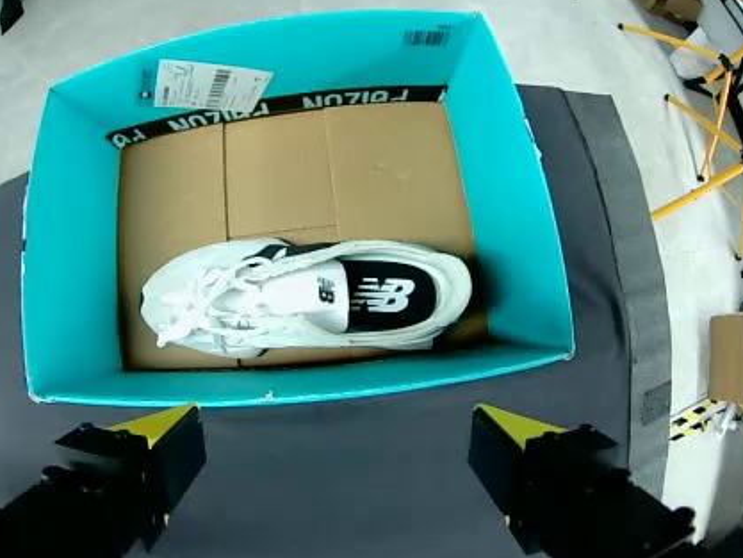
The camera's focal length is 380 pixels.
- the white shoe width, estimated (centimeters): 8
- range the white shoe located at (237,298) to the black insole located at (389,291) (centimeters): 13
